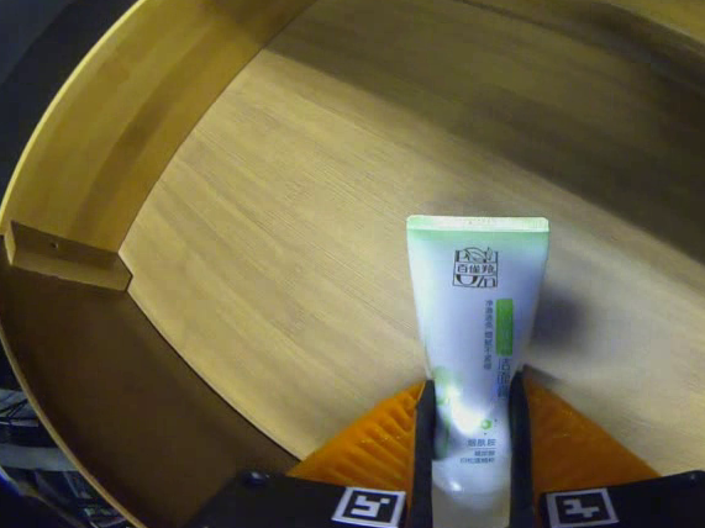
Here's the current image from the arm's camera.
From where this photo was taken, how far away is the drawer near (201,260) (mm)? -> 230 millimeters
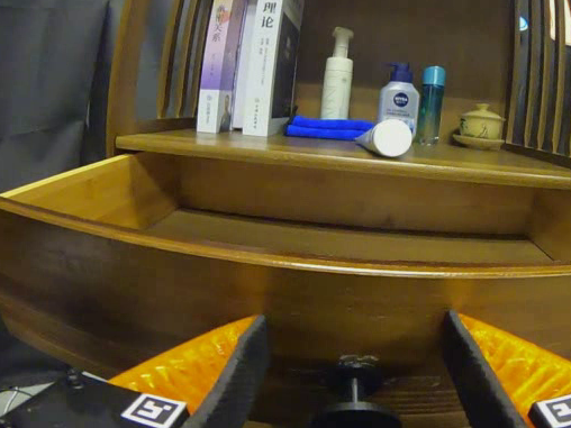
From where this photo was taken, how far away is the white tube near (386,138) (mm)? -> 319 millimeters
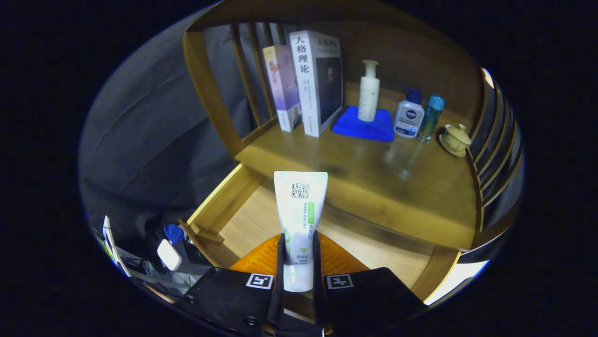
From where this photo was taken, how far away is the open light-wood drawer near (243,220) (mm)? -> 338 millimeters
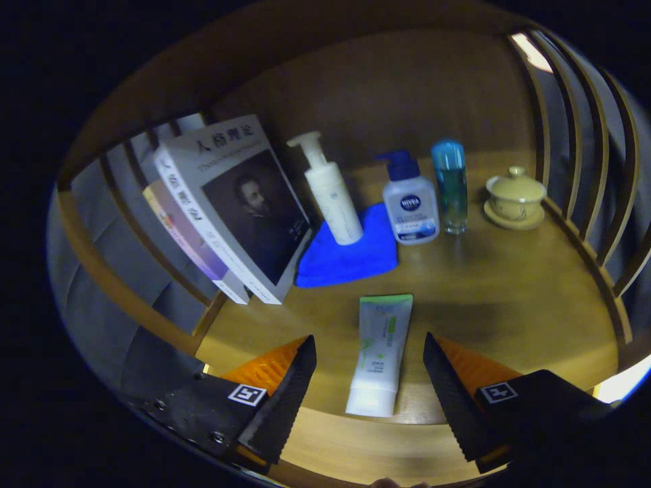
From where this photo was taken, how far away is the countertop near (510,298) (mm)? -> 152 millimeters
